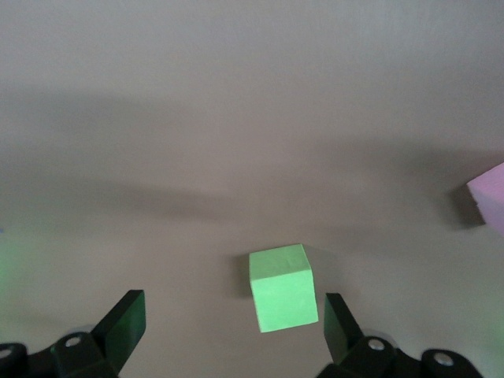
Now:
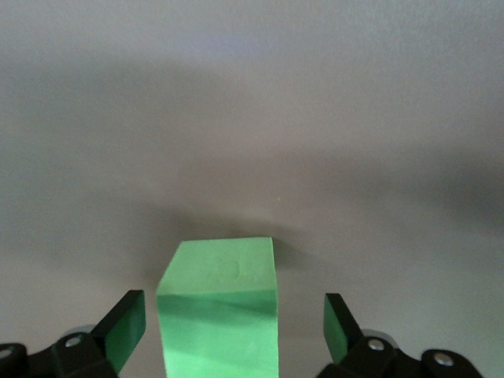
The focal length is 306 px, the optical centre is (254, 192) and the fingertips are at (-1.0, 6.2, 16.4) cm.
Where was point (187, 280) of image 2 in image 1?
[263, 273]
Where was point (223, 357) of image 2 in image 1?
[290, 309]
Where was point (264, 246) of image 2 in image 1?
[298, 249]
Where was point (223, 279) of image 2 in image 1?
[282, 270]
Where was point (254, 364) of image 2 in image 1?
[304, 312]
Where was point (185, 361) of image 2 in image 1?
[269, 314]
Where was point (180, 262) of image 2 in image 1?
[255, 264]
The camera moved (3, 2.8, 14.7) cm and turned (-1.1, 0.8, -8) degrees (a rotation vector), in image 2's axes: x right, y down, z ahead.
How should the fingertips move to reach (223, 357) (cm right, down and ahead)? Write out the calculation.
Match in image 1: (290, 309)
Lens distortion: small
Corrected for the turn = (290, 309) rotated by (1.1, -0.8, 8) degrees = (269, 306)
Disparity in y = 306 − 357 = -51 px
Pixels from centre = 306 − 192 = 114 px
Depth = (focal length × move down − pixels from centre × move ahead) / disparity = (306 × 2.8 − 114 × 14.7) / (-51) = (856.8 − 1675.8) / (-51) = -819 / (-51) = 16.1 cm
Right of the camera = (x − centre x) × depth / focal length = (223 − 254) × 16.1 / 306 = -1.6 cm
Down from the camera = (y − centre y) × depth / focal length = (357 − 192) × 16.1 / 306 = 8.7 cm
From the fingertips = (right, down, depth) − fingertips = (-1.6, 8.7, 16.1) − (-1.0, 6.2, 16.4) = (-0.6, 2.5, -0.3) cm
Between the fingers? no
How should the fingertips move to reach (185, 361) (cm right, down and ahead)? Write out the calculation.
Match in image 1: (269, 314)
Lens distortion: small
Corrected for the turn = (269, 314) rotated by (1.1, -0.8, 8) degrees = (248, 308)
Disparity in x = 248 − 185 = 63 px
Pixels from centre = 248 − 254 = -6 px
Depth = (focal length × move right − pixels from centre × move ahead) / disparity = (306 × 3 − (-6) × 14.7) / 63 = (918 − (-88.2)) / 63 = 1006.2 / 63 = 16.0 cm
Right of the camera = (x − centre x) × depth / focal length = (185 − 254) × 16.0 / 306 = -3.6 cm
Down from the camera = (y − centre y) × depth / focal length = (361 − 192) × 16.0 / 306 = 8.8 cm
From the fingertips = (right, down, depth) − fingertips = (-3.6, 8.8, 16.0) − (-1.0, 6.2, 16.4) = (-2.6, 2.6, -0.4) cm
Between the fingers? no
